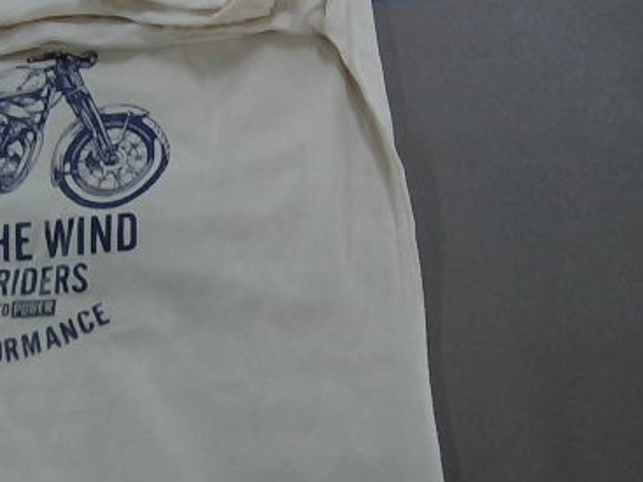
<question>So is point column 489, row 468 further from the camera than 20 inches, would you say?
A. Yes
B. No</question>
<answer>B</answer>
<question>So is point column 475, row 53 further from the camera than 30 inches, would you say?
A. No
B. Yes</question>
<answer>A</answer>
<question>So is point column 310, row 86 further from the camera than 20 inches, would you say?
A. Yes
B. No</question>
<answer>B</answer>
